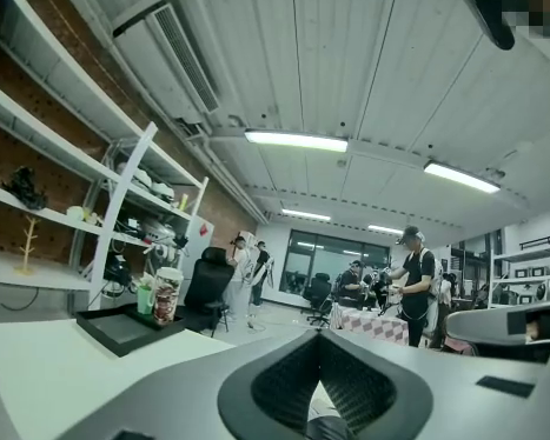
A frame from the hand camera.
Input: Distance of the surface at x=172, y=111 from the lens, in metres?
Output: It's about 2.051 m away.
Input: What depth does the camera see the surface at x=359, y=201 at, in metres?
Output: Roughly 3.727 m from the viewpoint.
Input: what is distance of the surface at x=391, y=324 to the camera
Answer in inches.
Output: Approximately 45.8 in.
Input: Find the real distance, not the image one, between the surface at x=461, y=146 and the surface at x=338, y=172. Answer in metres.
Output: Looks like 1.944 m.
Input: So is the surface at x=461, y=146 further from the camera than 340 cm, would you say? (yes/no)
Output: No
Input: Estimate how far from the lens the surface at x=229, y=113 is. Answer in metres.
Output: I'd say 2.393 m.
